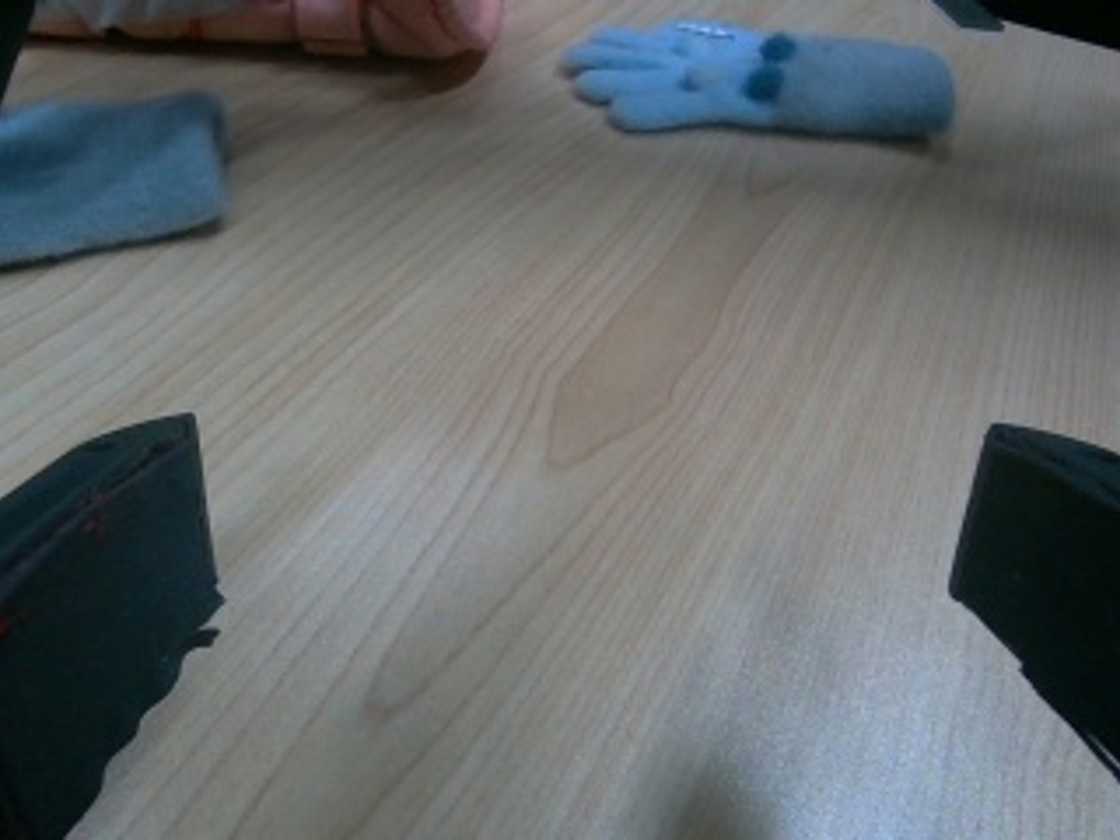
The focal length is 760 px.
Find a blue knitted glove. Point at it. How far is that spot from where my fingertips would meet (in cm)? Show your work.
Where the fingertips would meet: pixel (579, 464), depth: about 11.2 cm
Blue knitted glove: pixel (687, 75), depth: about 26.7 cm
Forward = object depth - fingertip depth = 26.7 - 11.2 = 15.5 cm
Right of the fingertips: about 5.3 cm
Down from the fingertips: about -12.8 cm
Straight-line distance = sqrt(forward^2 + right^2 + down^2) = sqrt(15.5^2 + 5.3^2 + (-12.8)^2) = 20.8 cm
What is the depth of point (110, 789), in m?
0.104
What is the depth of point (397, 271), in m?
0.190
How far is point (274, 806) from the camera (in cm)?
10.5
